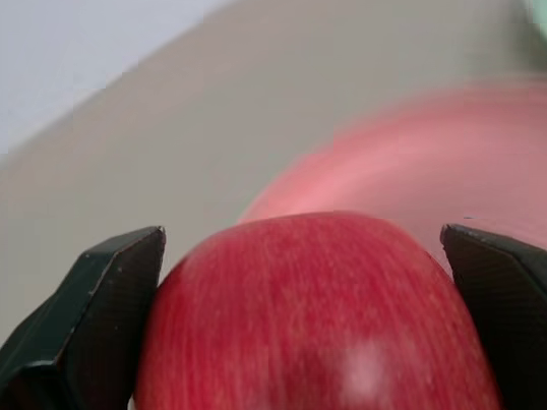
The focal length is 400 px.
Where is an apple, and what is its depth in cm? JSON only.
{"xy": [310, 330], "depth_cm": 6.4}
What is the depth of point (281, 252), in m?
0.08
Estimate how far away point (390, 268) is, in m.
0.07
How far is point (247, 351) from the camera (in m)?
0.06
